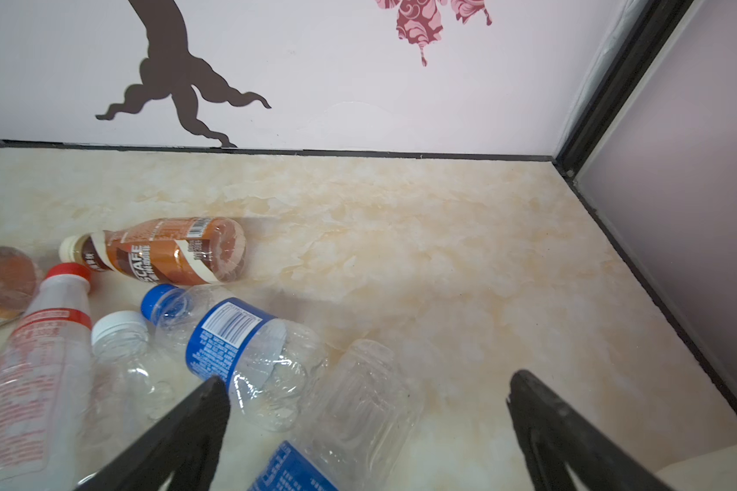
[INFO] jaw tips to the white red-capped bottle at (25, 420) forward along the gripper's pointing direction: 3.9 centimeters
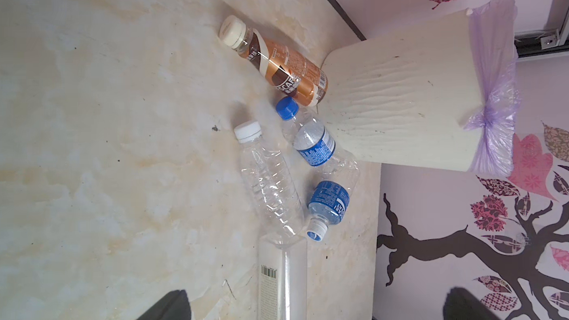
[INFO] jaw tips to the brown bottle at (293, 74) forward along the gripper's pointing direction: 30.9 centimeters
